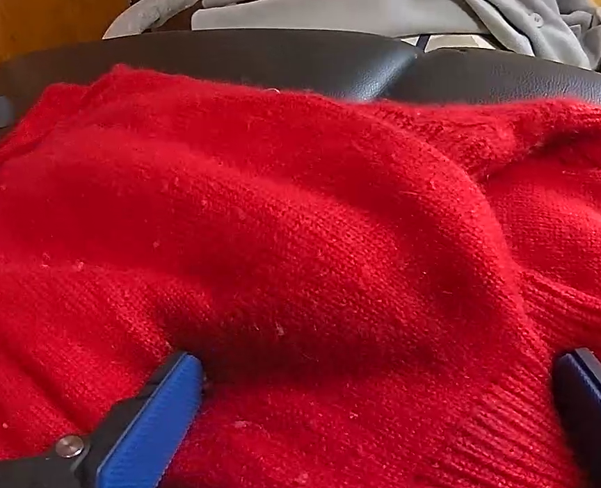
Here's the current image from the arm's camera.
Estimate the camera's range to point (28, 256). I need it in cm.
roughly 15.6 centimeters
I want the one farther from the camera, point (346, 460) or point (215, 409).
point (215, 409)
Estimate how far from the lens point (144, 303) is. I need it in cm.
roughly 12.7 centimeters
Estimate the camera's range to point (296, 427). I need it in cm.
roughly 10.4 centimeters
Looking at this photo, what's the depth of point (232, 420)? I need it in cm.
roughly 11.0 centimeters
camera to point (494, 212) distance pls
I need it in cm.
roughly 12.6 centimeters
